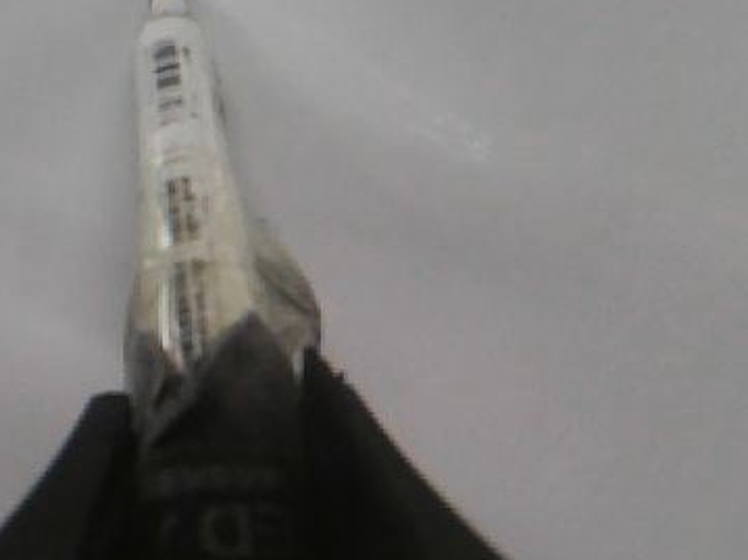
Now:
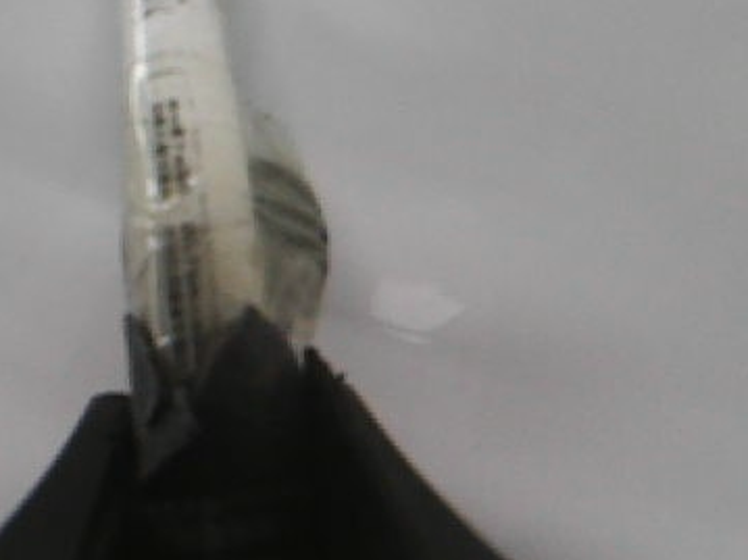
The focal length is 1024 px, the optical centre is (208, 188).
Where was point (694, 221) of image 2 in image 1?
out of view
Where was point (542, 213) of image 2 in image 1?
out of view
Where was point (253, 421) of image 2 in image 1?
on the gripper
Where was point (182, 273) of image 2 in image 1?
moved
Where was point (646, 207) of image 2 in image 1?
out of view
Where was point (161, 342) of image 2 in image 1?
moved
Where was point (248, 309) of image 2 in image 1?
moved
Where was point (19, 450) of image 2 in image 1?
out of view
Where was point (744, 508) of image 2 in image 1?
out of view
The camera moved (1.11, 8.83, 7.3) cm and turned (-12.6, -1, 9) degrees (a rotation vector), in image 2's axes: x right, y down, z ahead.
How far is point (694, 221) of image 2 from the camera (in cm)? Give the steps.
Match in image 1: out of view, so can't triangulate
Depth by eye ≈ 16.4 cm
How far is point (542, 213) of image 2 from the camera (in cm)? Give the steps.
Match in image 1: out of view, so can't triangulate
Depth by eye ≈ 17.3 cm
